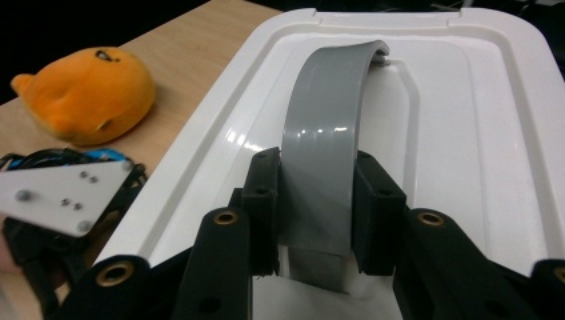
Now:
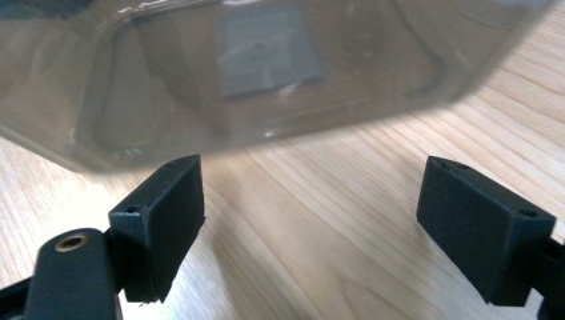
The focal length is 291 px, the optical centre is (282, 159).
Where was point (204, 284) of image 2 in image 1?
out of view
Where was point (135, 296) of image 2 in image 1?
on the gripper
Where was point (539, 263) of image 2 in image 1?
on the gripper
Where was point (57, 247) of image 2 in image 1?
on the gripper
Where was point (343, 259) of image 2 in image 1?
out of view
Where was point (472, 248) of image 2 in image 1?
on the gripper
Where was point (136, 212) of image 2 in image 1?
on the gripper
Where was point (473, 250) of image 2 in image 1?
on the gripper
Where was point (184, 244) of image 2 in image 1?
on the gripper
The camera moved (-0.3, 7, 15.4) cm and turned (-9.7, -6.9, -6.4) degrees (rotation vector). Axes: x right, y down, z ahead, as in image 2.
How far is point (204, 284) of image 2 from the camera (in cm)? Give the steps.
Same point in image 1: out of view, so can't triangulate
Depth by eye ≈ 10.1 cm
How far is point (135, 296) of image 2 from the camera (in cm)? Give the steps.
Same point in image 1: it moves with the camera, so can't triangulate
Depth by eye ≈ 6.5 cm
